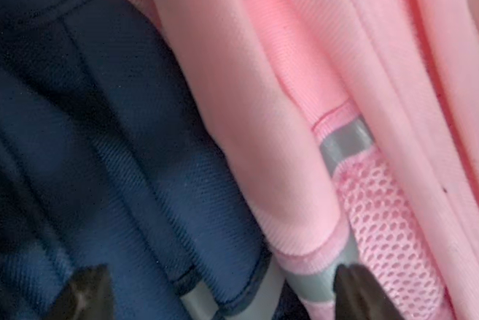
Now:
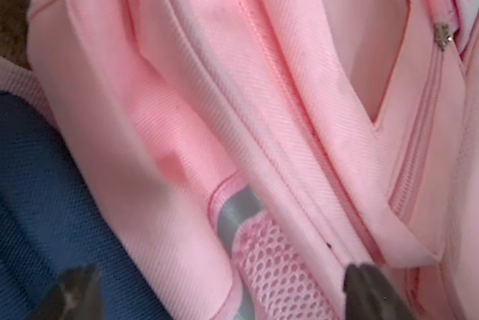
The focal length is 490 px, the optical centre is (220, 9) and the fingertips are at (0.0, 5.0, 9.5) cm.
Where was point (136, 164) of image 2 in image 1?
[252, 71]
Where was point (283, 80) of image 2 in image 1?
[405, 6]
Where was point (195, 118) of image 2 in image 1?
[308, 38]
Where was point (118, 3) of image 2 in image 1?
out of view
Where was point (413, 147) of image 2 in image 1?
out of view
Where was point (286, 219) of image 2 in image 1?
[403, 155]
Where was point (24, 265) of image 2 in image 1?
[122, 171]
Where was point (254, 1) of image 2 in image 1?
out of view
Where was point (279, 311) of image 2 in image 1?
[374, 258]
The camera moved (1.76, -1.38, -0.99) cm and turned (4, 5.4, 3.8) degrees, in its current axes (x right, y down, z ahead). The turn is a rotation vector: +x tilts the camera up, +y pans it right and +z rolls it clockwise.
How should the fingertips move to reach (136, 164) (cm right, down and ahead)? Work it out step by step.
Match in image 1: (252, 71)
Lens distortion: small
Without the rotation = (252, 71) rotated by (-4, -5.4, -3.8) degrees = (211, 105)
Disparity in x = 211 - 136 = 75 px
Pixels from centre = 211 - 220 = -9 px
Depth = (focal length × move right - pixels from centre × move ahead) / disparity = (490 × 1.76 - (-9) × (-0.99)) / 75 = (862.4 - 8.91) / 75 = 853.49 / 75 = 11.4 cm
Right of the camera ≈ -1.9 cm
Down from the camera ≈ 3.4 cm
From the fingertips = (right, down, depth) - fingertips = (-1.9, 3.4, 11.4) - (0.0, 5.0, 9.5) = (-1.9, -1.6, 1.9) cm
Between the fingers? no
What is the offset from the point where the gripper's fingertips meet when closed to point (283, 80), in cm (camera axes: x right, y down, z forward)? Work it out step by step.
Match in image 1: (405, 6)
Lens distortion: small
Without the rotation = (405, 6) rotated by (-4, -5.4, -3.8) degrees = (355, 29)
Disparity in x = 355 - 283 = 72 px
Pixels from centre = 355 - 220 = 135 px
Depth = (focal length × move right - pixels from centre × move ahead) / disparity = (490 × 1.76 - 135 × (-0.99)) / 72 = (862.4 - (-133.65)) / 72 = 996.05 / 72 = 13.8 cm
Right of the camera = (x - centre x) × depth / focal length = (283 - 220) × 13.8 / 490 = 1.8 cm
Down from the camera = (y - centre y) × depth / focal length = (80 - 9) × 13.8 / 490 = 2.0 cm
From the fingertips = (right, down, depth) - fingertips = (1.8, 2.0, 13.8) - (0.0, 5.0, 9.5) = (1.8, -3.0, 4.3) cm
Between the fingers? no
